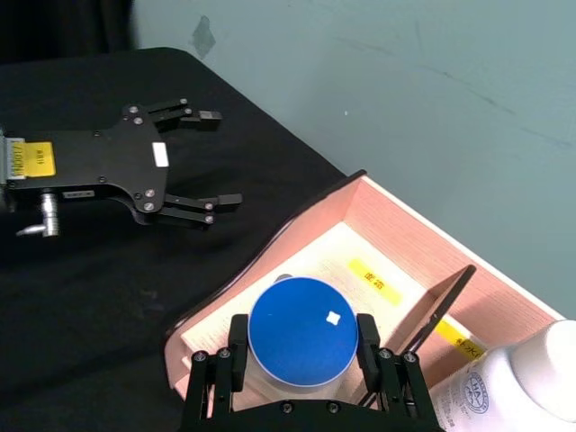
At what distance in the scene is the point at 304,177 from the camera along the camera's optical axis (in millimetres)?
496

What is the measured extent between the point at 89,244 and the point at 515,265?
0.46 meters

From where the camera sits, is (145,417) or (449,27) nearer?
(145,417)

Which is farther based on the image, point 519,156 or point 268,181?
point 268,181

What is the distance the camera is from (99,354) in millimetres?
282

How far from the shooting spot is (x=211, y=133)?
1.716ft

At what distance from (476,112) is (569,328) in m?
0.28

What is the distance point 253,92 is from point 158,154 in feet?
1.27

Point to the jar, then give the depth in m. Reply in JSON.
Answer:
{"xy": [301, 334], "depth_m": 0.157}

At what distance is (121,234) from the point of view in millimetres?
366

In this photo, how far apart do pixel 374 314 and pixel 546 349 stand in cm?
12.6

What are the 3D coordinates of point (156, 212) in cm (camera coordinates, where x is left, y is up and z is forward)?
(8.9, 0.2, 24.2)

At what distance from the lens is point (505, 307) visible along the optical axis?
0.25 m

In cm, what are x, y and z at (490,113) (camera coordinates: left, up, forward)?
(-20.7, 10.3, 35.4)

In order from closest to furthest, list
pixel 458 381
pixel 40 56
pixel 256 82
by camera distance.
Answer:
1. pixel 458 381
2. pixel 256 82
3. pixel 40 56

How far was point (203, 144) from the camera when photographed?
500 mm

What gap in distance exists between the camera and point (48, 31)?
746 mm

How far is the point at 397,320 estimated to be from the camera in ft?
0.86
